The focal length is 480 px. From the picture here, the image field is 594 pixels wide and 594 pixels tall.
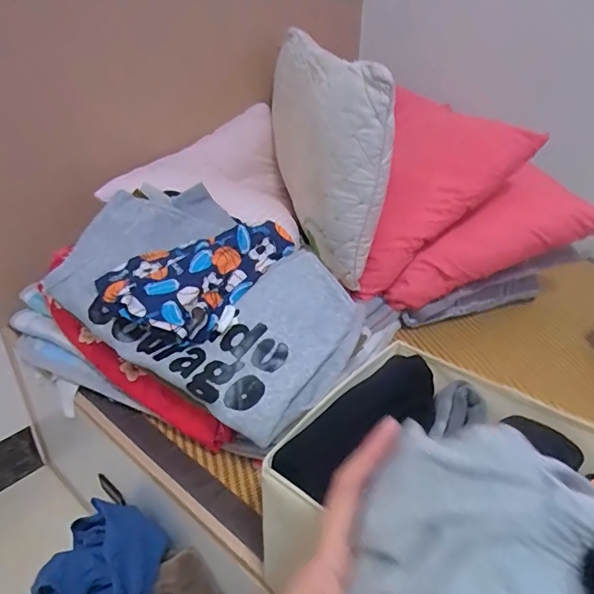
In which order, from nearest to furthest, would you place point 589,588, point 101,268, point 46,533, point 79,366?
point 589,588 → point 101,268 → point 79,366 → point 46,533

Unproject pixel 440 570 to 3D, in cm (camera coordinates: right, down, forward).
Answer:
(7.0, 13.4, 23.5)

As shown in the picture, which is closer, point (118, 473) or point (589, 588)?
point (589, 588)

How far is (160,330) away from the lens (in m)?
0.601

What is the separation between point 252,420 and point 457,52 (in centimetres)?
106.1

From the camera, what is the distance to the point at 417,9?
3.661ft

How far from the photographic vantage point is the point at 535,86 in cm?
118.8

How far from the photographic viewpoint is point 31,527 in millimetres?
1122

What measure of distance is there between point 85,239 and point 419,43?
933 millimetres

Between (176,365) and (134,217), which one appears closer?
(176,365)

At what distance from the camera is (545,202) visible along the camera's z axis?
82.5 cm

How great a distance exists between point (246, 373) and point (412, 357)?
19.8 centimetres

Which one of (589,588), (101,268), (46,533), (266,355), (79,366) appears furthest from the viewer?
(46,533)

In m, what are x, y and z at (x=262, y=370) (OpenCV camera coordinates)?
(-0.042, 0.089, 0.580)

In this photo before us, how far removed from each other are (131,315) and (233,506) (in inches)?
10.45

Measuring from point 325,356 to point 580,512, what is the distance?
0.362m

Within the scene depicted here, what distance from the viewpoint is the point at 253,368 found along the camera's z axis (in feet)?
1.906

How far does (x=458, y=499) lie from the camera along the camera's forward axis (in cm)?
23.3

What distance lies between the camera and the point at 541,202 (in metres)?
0.825

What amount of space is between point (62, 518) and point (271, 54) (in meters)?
1.219

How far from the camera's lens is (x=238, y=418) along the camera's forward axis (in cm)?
56.4

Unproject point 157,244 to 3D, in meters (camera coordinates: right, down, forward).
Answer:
(-0.208, -0.078, 0.712)

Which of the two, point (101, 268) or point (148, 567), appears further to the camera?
point (101, 268)
